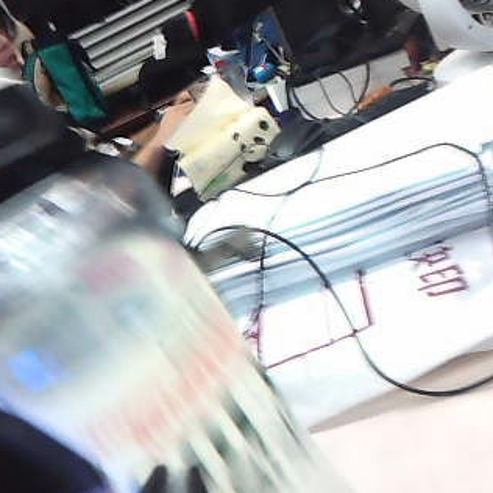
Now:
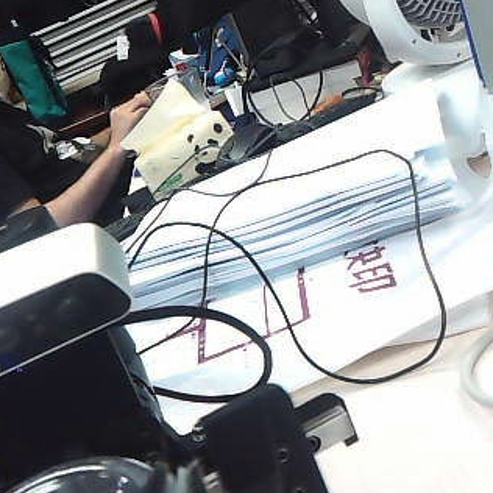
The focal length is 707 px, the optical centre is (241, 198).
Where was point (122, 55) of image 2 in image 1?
[159, 54]
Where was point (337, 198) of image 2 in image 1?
[399, 196]
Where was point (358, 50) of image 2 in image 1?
[405, 39]
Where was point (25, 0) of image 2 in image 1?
[62, 4]
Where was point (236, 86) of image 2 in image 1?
[278, 81]
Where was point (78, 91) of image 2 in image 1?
[117, 92]
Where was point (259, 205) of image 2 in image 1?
[314, 204]
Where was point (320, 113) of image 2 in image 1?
[369, 105]
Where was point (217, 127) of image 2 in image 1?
[263, 124]
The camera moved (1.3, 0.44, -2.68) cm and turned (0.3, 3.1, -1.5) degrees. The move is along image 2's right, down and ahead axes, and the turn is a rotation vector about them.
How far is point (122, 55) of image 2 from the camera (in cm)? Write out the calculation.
Match in image 1: (159, 54)
Lens distortion: small
Without the rotation = (159, 54) rotated by (-0.3, -3.1, 1.5) degrees = (124, 54)
Parallax in x = 124 - 122 = 2 px, too small to triangulate
Estimated depth ≈ 262.1 cm
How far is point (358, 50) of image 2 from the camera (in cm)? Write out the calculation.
Match in image 1: (405, 39)
Lens distortion: small
Without the rotation = (405, 39) rotated by (-0.3, -3.1, 1.5) degrees = (369, 48)
Parallax in x = 369 - 358 = 11 px
Pixels from centre = 369 - 241 = 128 px
Depth = (focal length · move right - pixels from centre · move ahead) / parallax = (707 · 1.3 - 128 · (-2.68)) / 11 = (919.1 - (-343.04)) / 11 = 1262.14 / 11 = 114.7 cm
